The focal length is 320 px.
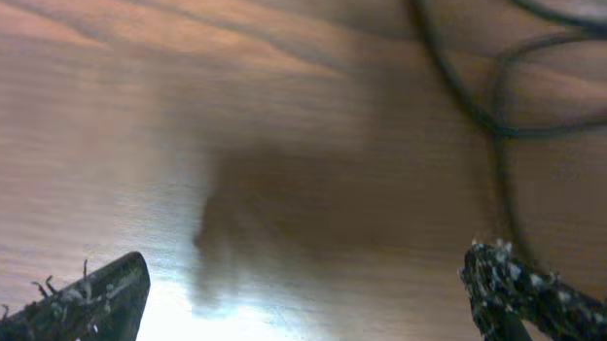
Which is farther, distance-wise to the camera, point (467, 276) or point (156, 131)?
point (156, 131)

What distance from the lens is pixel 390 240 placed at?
0.437 feet

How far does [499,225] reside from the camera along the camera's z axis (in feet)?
0.45

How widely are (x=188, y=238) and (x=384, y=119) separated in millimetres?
97

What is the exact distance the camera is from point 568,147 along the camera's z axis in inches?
5.58

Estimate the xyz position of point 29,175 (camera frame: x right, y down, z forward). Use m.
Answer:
(-0.113, 0.002, 0.127)

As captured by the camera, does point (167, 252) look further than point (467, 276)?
Yes

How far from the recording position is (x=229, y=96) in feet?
0.44

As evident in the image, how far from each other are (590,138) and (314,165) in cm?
12.5

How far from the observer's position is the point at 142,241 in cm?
12.7

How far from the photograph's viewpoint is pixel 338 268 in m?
0.13

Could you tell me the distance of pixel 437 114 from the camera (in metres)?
0.14

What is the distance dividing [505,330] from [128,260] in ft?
0.34

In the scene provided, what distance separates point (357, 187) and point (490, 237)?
0.201 ft

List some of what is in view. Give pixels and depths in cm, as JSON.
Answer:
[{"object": "table", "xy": [135, 111], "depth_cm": 13.2}]

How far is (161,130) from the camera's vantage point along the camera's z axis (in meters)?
0.13

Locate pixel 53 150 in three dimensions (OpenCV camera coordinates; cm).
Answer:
(-10.4, -0.9, 12.8)
